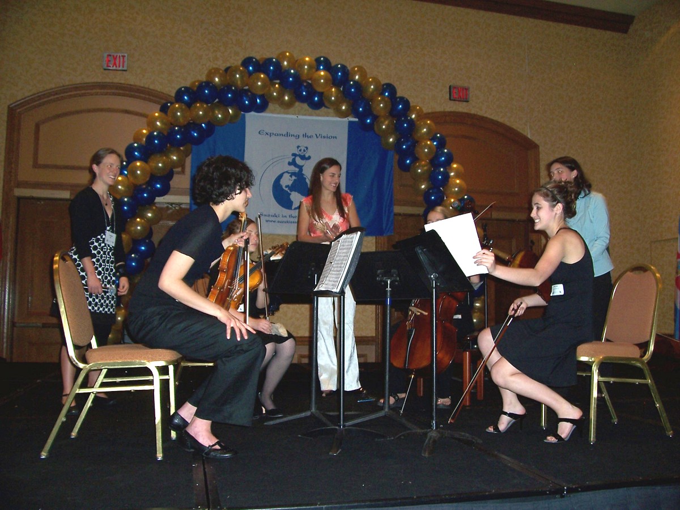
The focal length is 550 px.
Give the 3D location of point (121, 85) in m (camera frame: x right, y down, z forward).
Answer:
(-2.30, -1.79, 5.79)

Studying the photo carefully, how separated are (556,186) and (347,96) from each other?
3.01 meters

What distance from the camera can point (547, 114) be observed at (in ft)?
22.6

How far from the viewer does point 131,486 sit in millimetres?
1898

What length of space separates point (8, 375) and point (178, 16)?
3.98 m

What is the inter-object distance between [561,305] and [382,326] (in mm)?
3540

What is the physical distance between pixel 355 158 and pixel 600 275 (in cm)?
318

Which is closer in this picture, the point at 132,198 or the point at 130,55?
the point at 132,198

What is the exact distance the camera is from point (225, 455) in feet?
7.41

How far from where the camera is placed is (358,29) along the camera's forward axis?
6359 millimetres

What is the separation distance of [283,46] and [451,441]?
4938 millimetres

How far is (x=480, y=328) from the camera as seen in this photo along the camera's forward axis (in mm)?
5043

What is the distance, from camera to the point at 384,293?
8.98ft

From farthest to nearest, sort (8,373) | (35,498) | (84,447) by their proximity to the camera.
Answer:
1. (8,373)
2. (84,447)
3. (35,498)

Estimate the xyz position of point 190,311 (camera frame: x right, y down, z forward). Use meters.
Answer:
(-0.64, 0.24, 2.35)

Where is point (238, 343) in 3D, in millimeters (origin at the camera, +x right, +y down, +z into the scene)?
(-415, 359, 2240)

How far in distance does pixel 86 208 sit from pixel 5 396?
143 centimetres

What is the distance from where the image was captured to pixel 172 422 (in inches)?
95.5

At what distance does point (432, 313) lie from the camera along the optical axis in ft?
8.09

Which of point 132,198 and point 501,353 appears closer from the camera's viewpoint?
point 501,353

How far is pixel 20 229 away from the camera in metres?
5.64

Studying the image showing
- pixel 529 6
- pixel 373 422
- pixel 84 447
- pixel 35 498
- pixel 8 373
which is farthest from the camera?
pixel 529 6

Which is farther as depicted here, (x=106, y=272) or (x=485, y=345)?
(x=106, y=272)
